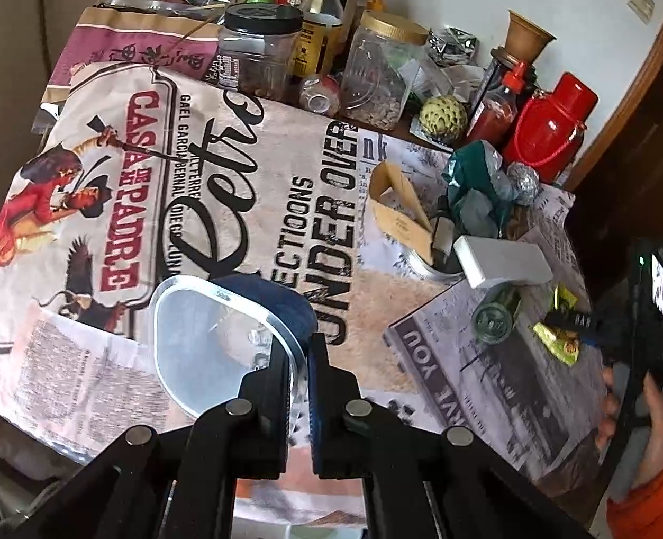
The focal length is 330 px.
Please report the distance between the lens and the surface at x=495, y=35. Answer in cm. Write numbers in words.
Forty-nine centimetres.
Which is closer to the camera if you compare the surface at x=454, y=520 and the surface at x=427, y=312?
The surface at x=454, y=520.
I need the actual distance from the surface at x=320, y=184 to the surface at x=427, y=312, not the on-screen one. Answer in cm. Write numbers in words.
Seventeen centimetres.
